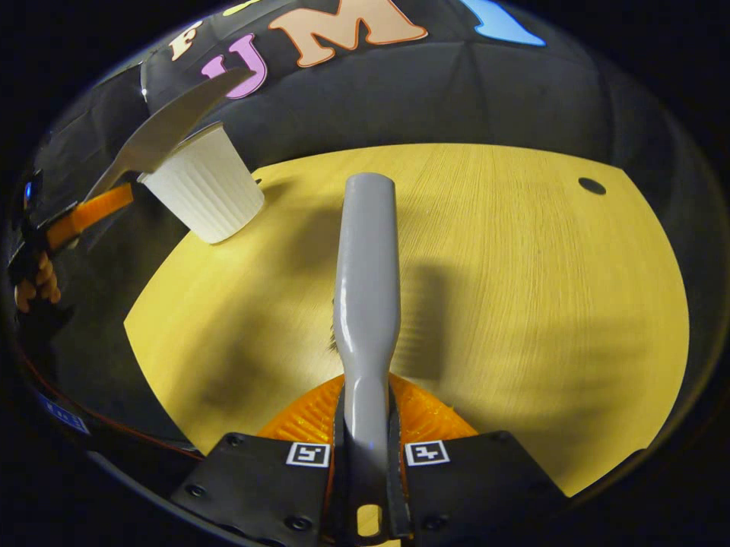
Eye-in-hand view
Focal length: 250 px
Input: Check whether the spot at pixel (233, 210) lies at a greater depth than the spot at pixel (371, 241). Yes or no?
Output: yes
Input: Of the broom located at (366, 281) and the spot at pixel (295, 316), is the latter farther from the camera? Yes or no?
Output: yes
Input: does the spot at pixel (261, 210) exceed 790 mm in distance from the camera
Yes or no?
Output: no
